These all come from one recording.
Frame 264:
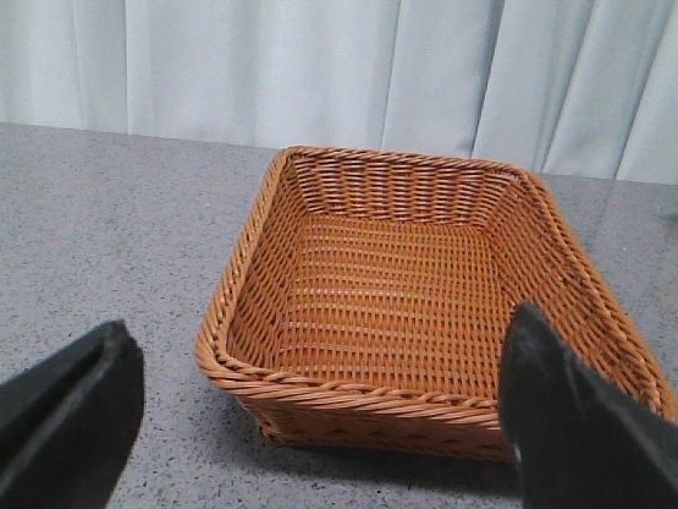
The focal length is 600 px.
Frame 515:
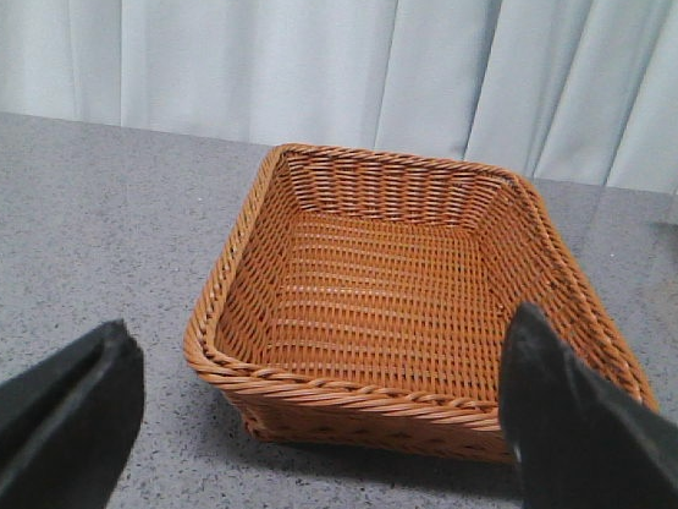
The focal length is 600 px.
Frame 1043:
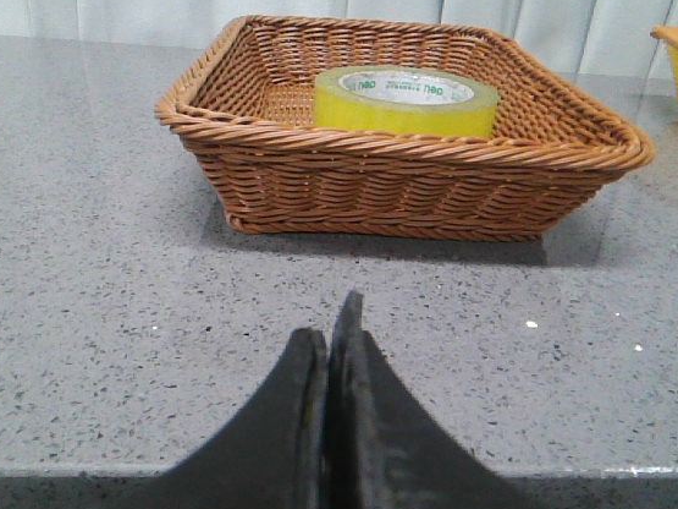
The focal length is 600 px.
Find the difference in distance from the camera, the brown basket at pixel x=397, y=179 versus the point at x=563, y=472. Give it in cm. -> 8.7 cm
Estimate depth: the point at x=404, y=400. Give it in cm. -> 8.5 cm
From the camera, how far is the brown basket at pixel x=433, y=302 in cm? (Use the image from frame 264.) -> 45.5 cm
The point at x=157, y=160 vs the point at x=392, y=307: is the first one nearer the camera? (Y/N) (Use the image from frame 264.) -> N
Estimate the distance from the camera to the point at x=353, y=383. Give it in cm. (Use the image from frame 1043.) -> 8.8 cm
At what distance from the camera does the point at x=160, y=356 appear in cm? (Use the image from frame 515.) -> 38.4 cm
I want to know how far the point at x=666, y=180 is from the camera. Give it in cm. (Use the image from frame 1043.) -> 42.3 cm
